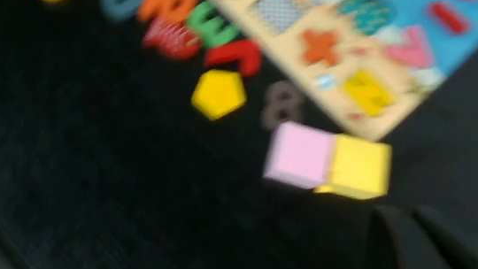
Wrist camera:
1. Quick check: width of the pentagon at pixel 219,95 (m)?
Maybe 0.043 metres.
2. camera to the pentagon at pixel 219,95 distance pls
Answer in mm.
Its depth is about 399 millimetres.
